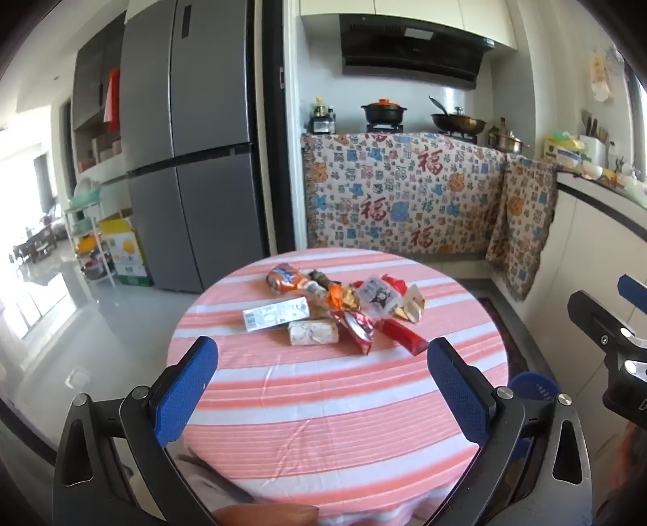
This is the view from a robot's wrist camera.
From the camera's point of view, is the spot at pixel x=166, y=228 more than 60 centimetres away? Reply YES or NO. YES
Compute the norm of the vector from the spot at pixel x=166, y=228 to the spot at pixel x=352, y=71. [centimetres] roughly 130.3 centimetres
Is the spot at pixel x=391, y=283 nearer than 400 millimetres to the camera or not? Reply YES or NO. NO
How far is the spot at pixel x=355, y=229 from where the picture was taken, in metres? 1.046 metres, roughly.
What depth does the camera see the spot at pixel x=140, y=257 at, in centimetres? The depth is 117.3 centimetres.
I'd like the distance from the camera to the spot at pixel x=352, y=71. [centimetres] Depth: 107.8 centimetres.
